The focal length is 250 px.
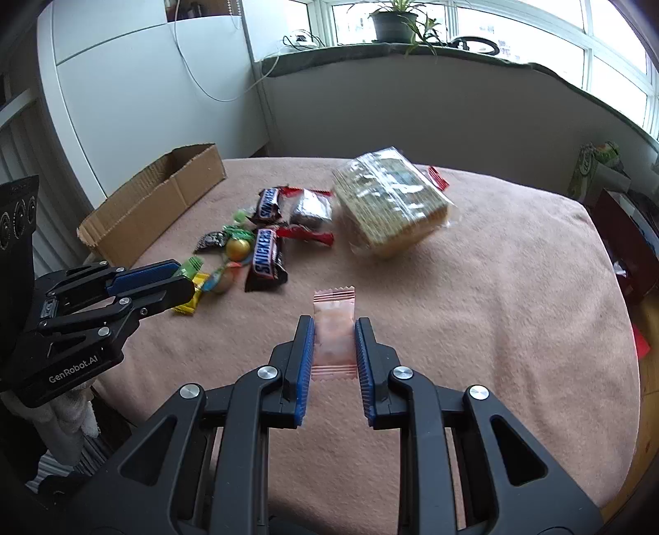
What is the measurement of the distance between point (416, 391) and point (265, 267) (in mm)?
173

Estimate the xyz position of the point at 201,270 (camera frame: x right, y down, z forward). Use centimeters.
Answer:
(-13.7, 1.2, 24.3)

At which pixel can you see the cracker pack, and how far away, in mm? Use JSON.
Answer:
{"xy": [387, 202], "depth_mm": 210}

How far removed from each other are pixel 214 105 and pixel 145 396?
724mm

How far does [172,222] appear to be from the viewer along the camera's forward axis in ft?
1.047

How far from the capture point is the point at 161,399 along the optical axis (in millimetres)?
147

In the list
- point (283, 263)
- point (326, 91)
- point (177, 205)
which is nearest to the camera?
point (283, 263)

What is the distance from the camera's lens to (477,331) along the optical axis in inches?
6.36

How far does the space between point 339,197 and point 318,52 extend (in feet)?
2.098

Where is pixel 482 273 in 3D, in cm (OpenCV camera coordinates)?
(13.6, 1.2, 19.8)

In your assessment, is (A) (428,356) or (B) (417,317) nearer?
(A) (428,356)

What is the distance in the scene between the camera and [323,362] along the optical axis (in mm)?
115

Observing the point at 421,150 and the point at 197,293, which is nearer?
the point at 197,293

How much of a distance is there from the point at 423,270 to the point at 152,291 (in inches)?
8.16

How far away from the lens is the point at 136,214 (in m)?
0.253

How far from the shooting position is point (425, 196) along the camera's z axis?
0.676 feet

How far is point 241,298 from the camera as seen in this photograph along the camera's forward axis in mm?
213

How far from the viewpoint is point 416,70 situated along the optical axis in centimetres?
52.7
